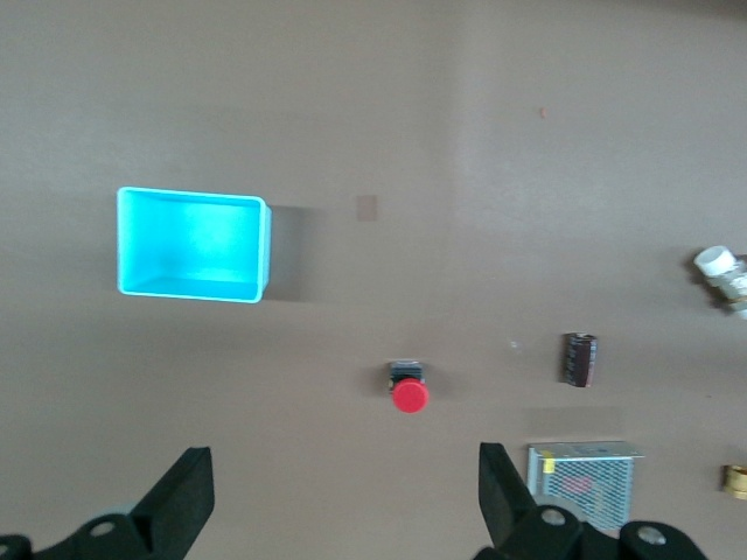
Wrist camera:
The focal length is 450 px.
| the red button z-depth | 497 millimetres |
| the red button horizontal offset from tool tip | right: 45 millimetres |
